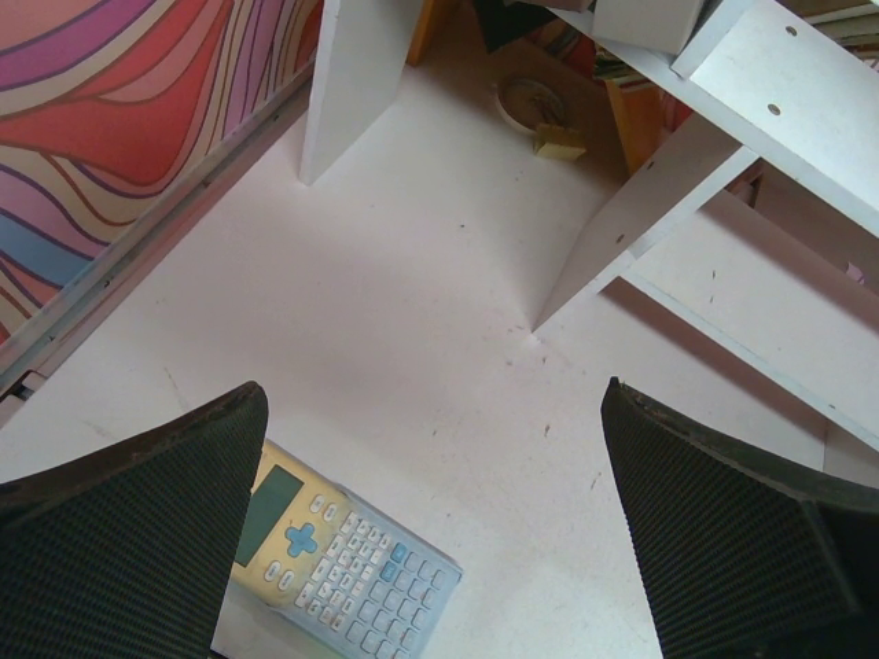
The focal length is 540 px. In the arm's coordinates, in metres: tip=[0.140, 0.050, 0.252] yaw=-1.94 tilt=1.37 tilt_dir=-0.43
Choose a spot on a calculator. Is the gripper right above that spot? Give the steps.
Calculator: at (322, 556)
Going straight down, the gripper lands at: (319, 516)
Error right in the image ≈ 0.004 m
Error up in the image ≈ -0.024 m
Image right, in the arm's axes = (cos(yaw), sin(yaw)) = (cos(-1.94), sin(-1.94)) = (-0.361, -0.933)
Image up, in the arm's axes = (-sin(yaw), cos(yaw)) = (0.933, -0.361)
Move = error right × image right + error up × image up = 0.004 × (-0.361, -0.933) + (-0.024) × (0.933, -0.361) = (-0.024, 0.005) m
New position = tip + move = (0.140, 0.050) + (-0.024, 0.005) = (0.116, 0.055) m
Length of the move = √((-0.024)² + 0.005²) = 0.025 m
Lined up (within 0.02 m)? 0.025 ≥ 0.02, so no
